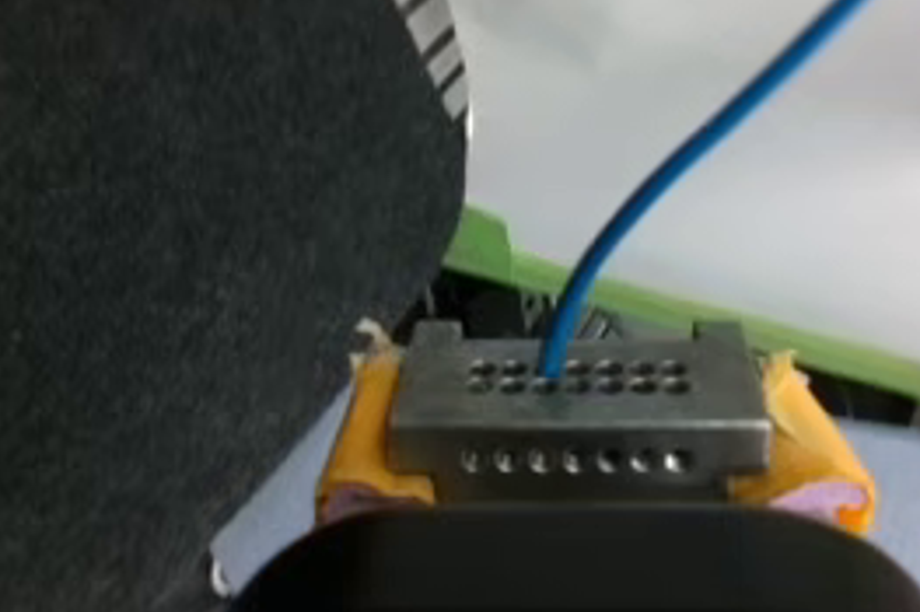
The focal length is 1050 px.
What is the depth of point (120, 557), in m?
0.428
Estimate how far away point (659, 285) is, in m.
0.525
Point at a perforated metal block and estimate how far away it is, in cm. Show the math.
Location: (631, 431)
Endpoints: (393, 410), (764, 410)
Span in pixels = 764 - 393 = 371 px
Real span ≈ 4.0 cm
Depth = focal length · real span / span in pixels = 1050 · 4.0 / 371 = 11.3 cm
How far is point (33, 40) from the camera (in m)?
0.374
